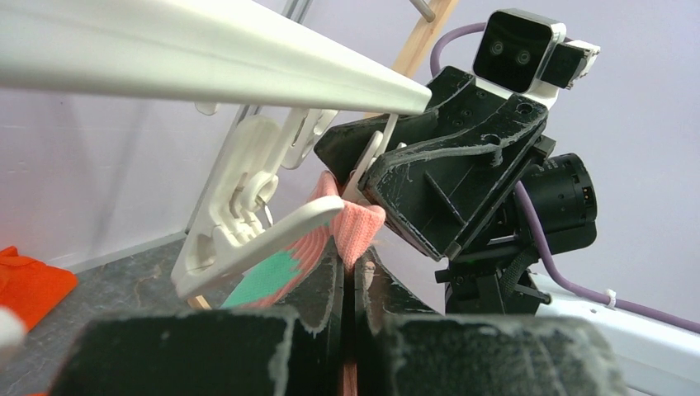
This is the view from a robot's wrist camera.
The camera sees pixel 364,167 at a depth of 0.15m.
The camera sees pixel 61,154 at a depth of 0.45m.
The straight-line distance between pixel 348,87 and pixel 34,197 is 0.55m.
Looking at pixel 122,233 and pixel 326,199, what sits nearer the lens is pixel 326,199.
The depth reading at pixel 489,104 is 0.20m.
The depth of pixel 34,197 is 0.46m.
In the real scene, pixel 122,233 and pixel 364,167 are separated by 0.64m, point to point.
